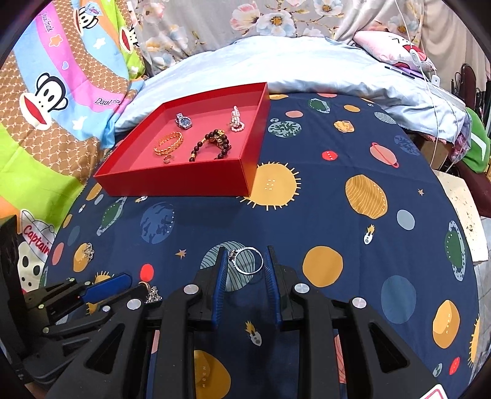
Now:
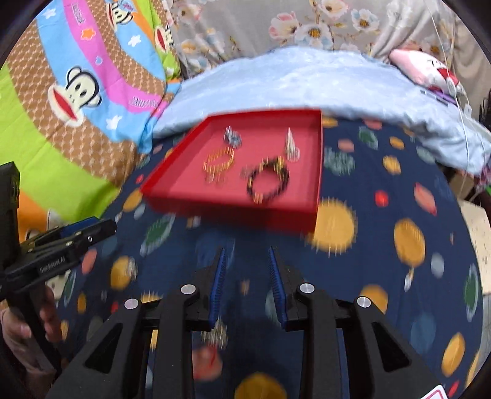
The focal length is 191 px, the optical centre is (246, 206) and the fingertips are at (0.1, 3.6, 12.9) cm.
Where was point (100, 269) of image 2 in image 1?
[66, 259]
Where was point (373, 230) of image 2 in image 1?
[319, 187]
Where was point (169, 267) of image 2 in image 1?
[118, 243]
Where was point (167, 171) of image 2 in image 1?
[121, 157]
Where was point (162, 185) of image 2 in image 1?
[116, 169]
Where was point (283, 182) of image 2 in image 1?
[223, 149]
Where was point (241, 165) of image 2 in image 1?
[189, 143]
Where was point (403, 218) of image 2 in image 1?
[357, 175]
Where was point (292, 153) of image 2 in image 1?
[237, 124]
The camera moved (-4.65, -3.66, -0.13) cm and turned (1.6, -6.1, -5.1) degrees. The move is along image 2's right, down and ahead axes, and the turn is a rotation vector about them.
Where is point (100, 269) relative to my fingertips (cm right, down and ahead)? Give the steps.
In image 1: (66, 259)
Lens distortion: too large to triangulate
Depth: about 22.8 cm
Right of the camera: about -23.7 cm
Down from the camera: about 10.3 cm
From the fingertips = (right, down, depth) - fingertips = (-23.7, 10.3, 22.8) - (0.1, 3.6, 12.9) = (-23.8, 6.7, 9.9) cm
Between the fingers? no
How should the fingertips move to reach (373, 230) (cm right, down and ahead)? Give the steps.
In image 1: (319, 187)
Lens distortion: too large to triangulate
Depth: about 18.1 cm
Right of the camera: about 14.5 cm
Down from the camera: about 2.8 cm
From the fingertips = (right, down, depth) - fingertips = (14.5, 2.8, 18.1) - (0.1, 3.6, 12.9) = (14.4, -0.8, 5.2) cm
Between the fingers? no
